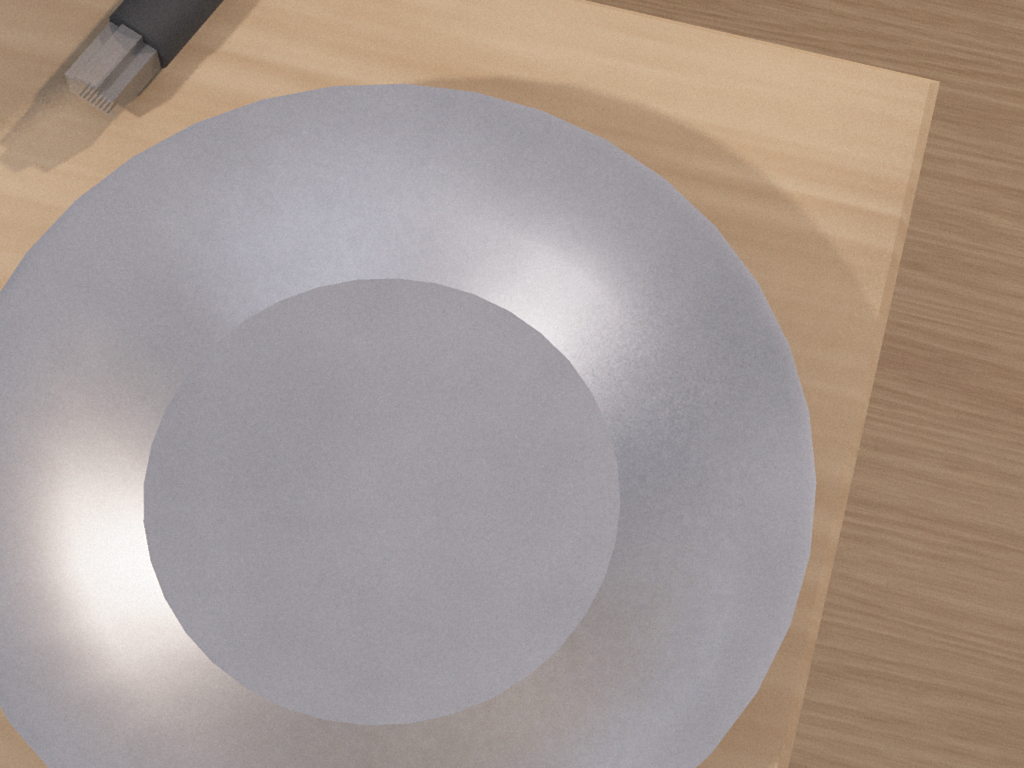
Camera-to-point [407, 375] range? [metres] A rough figure will do. Digits only.

0.47

What's the spatial distance between the plug at [134, 50] and the plate at [392, 452]? [metres] A rough figure will do. Digits only.

0.10

How far off is the plug at [134, 50] from whoever took this picture? [metres] A rough figure will do. Digits only.

0.48

